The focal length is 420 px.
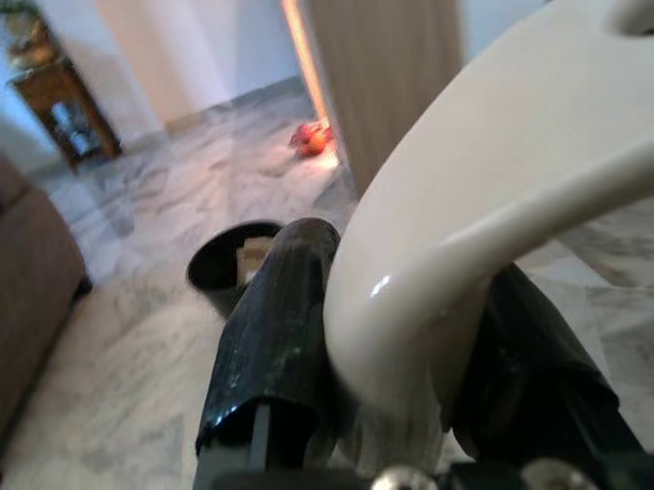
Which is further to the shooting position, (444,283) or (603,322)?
(603,322)

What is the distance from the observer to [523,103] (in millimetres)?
64

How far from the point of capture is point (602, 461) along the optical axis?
2.63 inches

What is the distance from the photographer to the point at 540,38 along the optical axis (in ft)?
0.22

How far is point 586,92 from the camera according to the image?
0.06 meters

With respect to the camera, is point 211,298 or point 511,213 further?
point 211,298

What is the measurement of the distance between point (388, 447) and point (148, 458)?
3.585 feet

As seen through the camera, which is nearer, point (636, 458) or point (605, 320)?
point (636, 458)

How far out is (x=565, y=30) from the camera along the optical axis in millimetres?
66

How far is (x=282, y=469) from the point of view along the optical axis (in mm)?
66

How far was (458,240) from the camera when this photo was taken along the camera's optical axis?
6.3 cm

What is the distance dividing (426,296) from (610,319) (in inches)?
42.20

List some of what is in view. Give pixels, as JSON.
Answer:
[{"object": "dustpan handle", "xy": [489, 205]}]

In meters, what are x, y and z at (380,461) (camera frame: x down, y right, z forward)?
(0.040, 0.010, 0.074)

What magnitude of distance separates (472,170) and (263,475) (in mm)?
82

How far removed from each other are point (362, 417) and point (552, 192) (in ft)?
0.15

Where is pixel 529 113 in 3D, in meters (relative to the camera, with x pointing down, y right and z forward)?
(-0.019, 0.031, 0.063)

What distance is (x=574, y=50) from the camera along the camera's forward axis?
6.3cm
